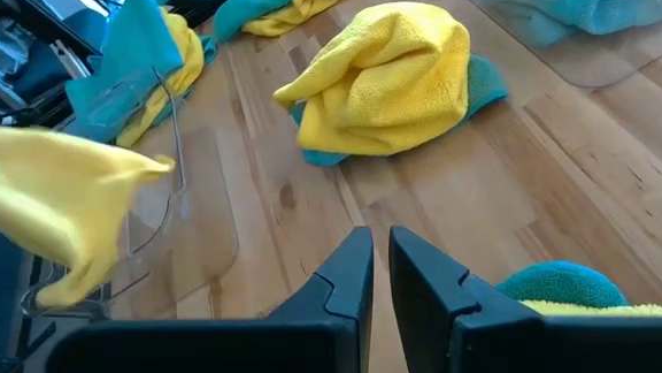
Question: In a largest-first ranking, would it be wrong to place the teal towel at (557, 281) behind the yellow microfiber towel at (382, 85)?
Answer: no

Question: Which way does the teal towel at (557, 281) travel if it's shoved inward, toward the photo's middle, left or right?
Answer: left

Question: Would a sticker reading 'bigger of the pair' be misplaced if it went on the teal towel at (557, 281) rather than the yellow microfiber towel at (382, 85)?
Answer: yes

